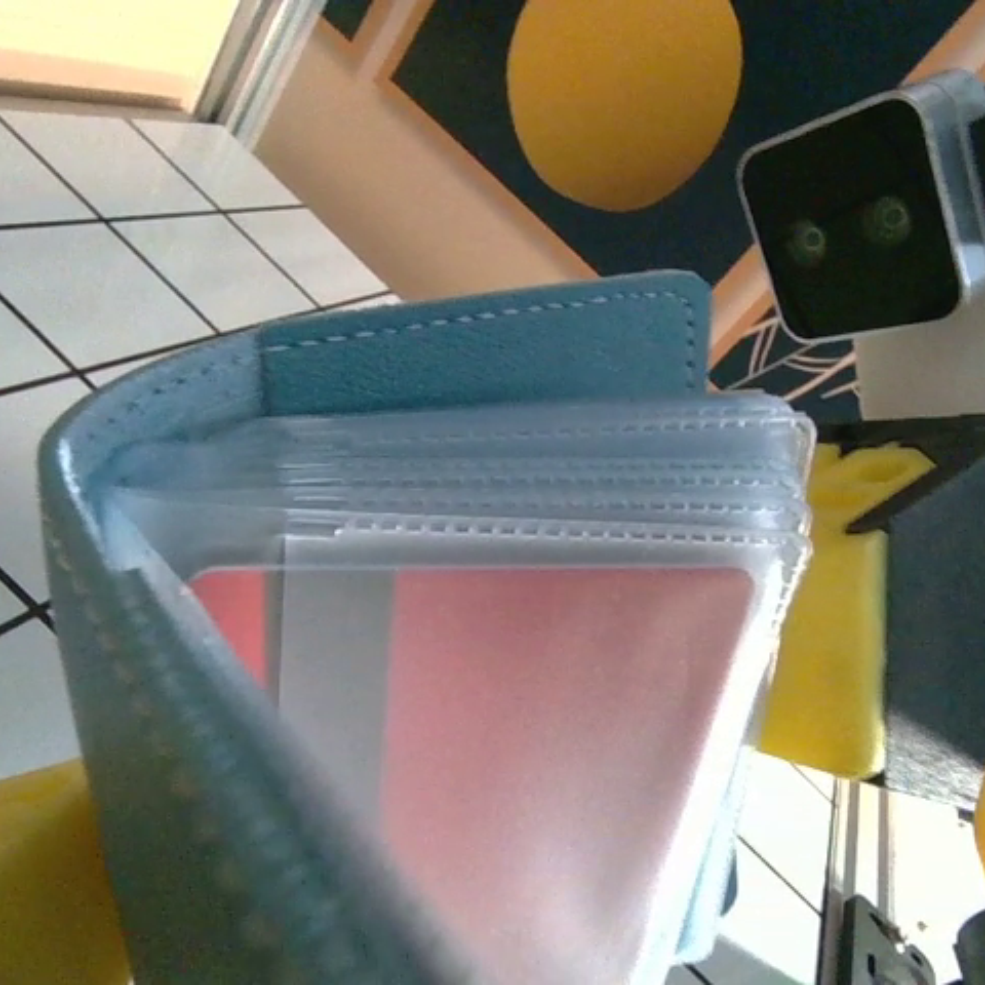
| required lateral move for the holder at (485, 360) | Left. |
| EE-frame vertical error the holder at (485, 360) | 5 cm up. |
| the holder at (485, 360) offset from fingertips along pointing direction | 2 cm. |
